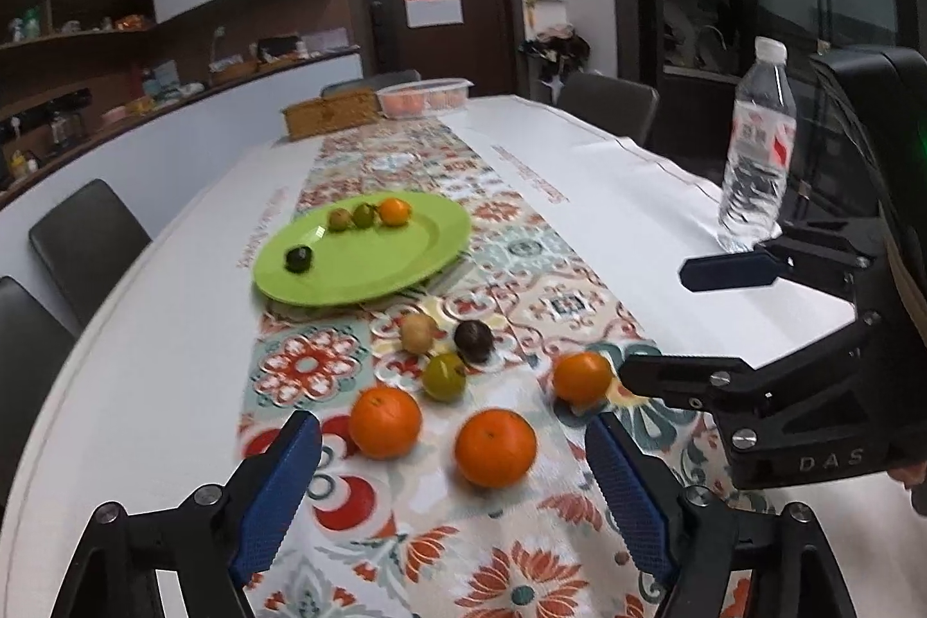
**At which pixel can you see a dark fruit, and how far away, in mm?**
(474, 340), 249 millimeters

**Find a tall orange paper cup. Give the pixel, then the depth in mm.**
I can't find the tall orange paper cup in this picture.

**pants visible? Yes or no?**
no

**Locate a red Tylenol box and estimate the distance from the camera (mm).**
I'd need a view that shows the red Tylenol box, and this one doesn't.

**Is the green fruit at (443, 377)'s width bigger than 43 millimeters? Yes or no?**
no

